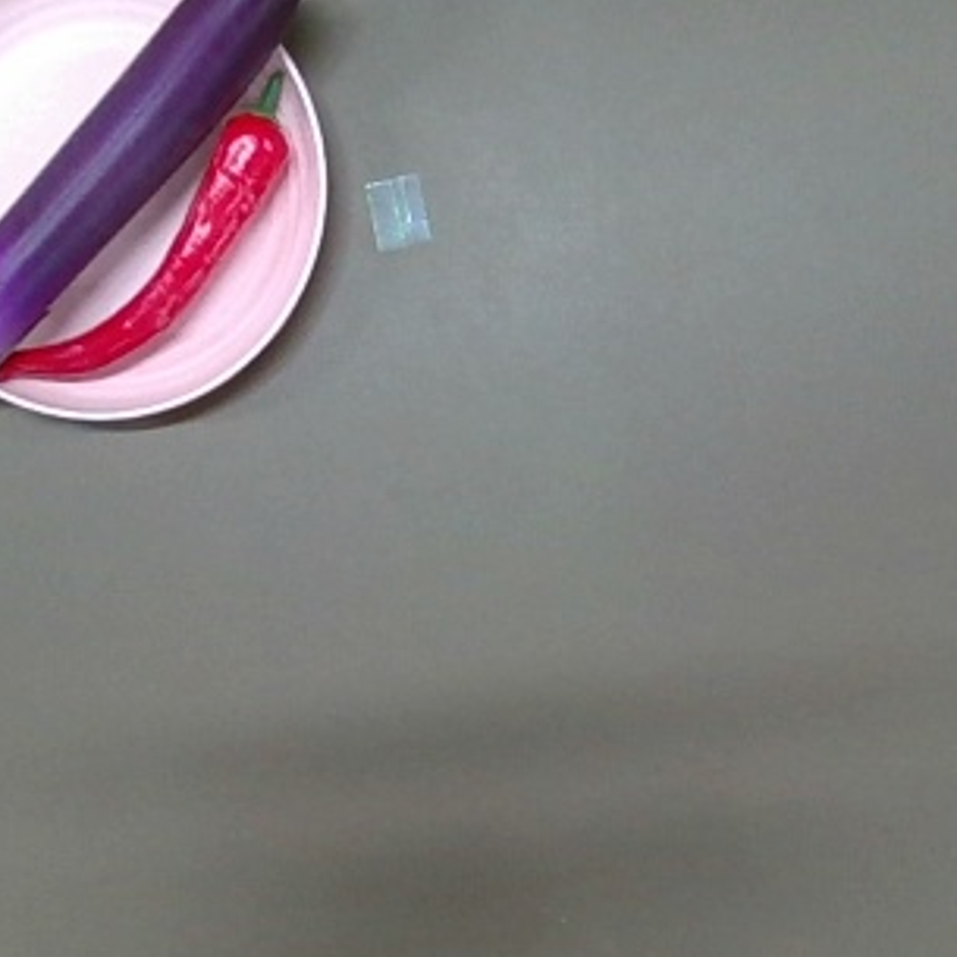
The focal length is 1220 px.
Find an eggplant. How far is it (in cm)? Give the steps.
Position in the image: (183, 83)
Edge pixels: (58, 151), (133, 213)
Apparent size = √((133 - 58)² + (213 - 151)²) = 97 px
True size ≈ 3.7 cm
Distance from the camera = focal length × true size / apparent size = 1220 × 3.7 / 97 = 46.5 cm
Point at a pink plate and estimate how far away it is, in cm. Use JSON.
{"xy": [17, 51], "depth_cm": 52.4}
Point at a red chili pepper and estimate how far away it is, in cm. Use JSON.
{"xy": [252, 152], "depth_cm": 51.1}
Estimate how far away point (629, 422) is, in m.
0.544
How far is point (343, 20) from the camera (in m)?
0.530
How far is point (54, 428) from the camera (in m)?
0.547
